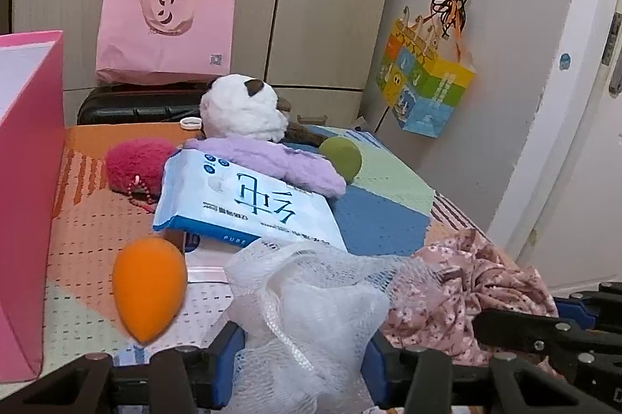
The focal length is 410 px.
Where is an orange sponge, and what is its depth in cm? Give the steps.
Position in the image: (150, 275)
Edge pixels: (143, 238), (158, 335)
Size in the image = sqrt((158 - 143)**2 + (335 - 238)**2) = 98 px
Real size ~ 4.9 cm
Depth = focal length * real size / size in the image = 410 * 4.9 / 98 = 20.5 cm
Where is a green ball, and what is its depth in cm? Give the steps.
Position in the image: (339, 149)
Edge pixels: (328, 137), (359, 172)
Size in the image = sqrt((359 - 328)**2 + (172 - 137)**2) = 47 px
Real size ~ 4.2 cm
Depth = focal length * real size / size in the image = 410 * 4.2 / 47 = 36.6 cm
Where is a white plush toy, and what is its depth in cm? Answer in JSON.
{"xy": [238, 105], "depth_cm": 34.7}
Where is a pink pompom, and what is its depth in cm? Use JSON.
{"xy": [138, 157], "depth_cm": 28.0}
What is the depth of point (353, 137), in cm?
48.9
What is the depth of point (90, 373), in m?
0.087
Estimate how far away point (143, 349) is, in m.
0.190
